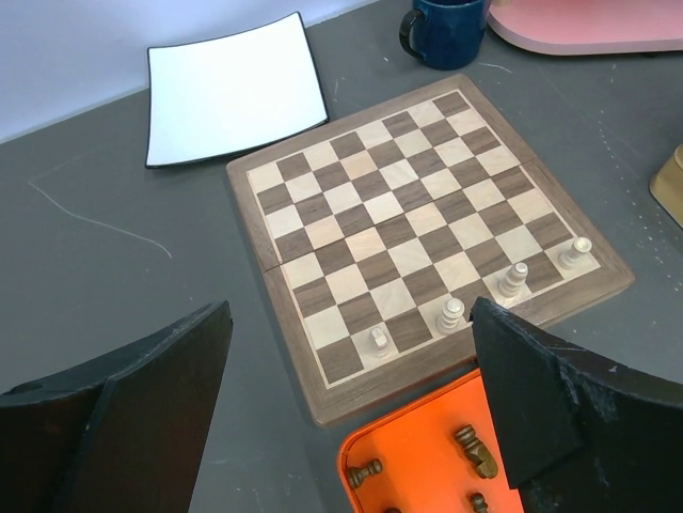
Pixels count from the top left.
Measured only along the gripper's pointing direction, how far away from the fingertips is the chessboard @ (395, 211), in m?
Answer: 0.208
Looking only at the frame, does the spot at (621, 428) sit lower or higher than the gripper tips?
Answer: lower
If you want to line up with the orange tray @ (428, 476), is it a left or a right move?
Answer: right
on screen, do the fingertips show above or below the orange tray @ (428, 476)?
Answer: above
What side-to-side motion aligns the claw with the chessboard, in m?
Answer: 0.043 to the right
